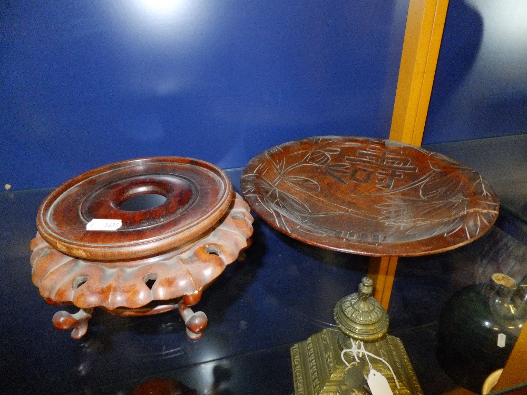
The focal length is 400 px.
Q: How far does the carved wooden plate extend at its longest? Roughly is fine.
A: 27 centimetres
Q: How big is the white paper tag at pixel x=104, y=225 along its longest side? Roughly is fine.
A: 3 centimetres
